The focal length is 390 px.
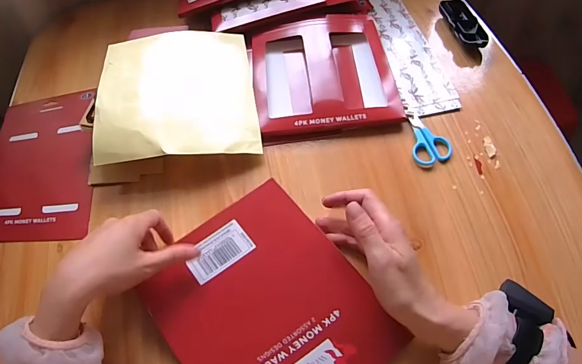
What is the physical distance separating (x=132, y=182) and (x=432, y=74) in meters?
0.446

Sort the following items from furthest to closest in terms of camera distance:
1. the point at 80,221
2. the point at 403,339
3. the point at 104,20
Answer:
the point at 104,20 > the point at 80,221 > the point at 403,339

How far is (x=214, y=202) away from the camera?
459mm

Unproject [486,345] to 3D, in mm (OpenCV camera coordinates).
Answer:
(169, 146, 288)

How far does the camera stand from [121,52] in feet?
1.690

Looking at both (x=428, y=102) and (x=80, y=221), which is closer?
(x=80, y=221)

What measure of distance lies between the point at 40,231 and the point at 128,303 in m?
0.170

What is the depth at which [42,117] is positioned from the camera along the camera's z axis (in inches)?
21.10

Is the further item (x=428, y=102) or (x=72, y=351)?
(x=428, y=102)

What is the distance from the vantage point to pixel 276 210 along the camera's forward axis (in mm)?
428

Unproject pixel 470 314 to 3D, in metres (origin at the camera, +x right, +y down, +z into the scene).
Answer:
(0.163, 0.124, 0.317)

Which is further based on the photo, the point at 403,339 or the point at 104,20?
the point at 104,20

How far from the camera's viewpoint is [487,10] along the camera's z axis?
0.869 metres

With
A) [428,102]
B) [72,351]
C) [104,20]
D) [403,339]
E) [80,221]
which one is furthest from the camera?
[104,20]

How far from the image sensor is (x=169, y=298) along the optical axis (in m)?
0.388

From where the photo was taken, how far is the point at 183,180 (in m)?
0.476

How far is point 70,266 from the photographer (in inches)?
11.66

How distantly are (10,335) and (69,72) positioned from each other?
478 millimetres

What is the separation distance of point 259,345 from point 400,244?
16.5 cm

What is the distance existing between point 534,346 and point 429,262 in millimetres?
156

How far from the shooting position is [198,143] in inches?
18.15

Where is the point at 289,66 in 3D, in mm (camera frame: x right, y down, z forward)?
(0, -167, 556)

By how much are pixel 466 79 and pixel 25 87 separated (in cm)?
73.5
